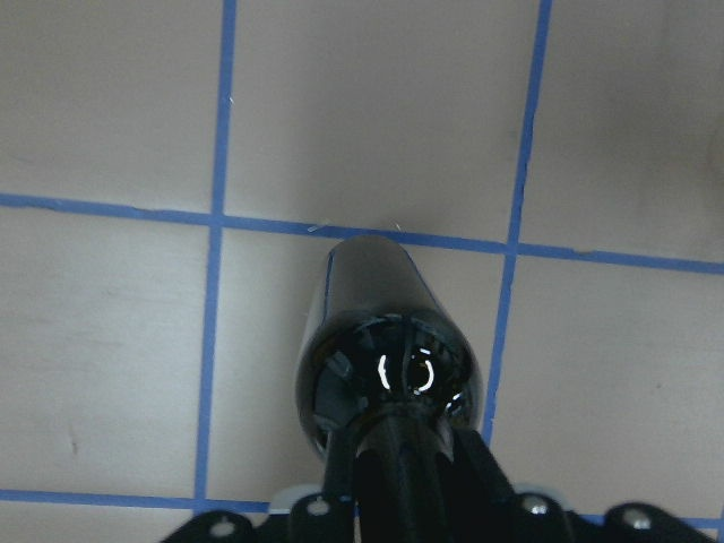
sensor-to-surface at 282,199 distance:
415 millimeters.
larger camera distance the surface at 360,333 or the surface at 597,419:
The surface at 597,419.
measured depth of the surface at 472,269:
436 millimeters.
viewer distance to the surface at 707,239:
452 millimeters.
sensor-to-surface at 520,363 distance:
452 millimeters.
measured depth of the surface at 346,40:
402 millimeters.
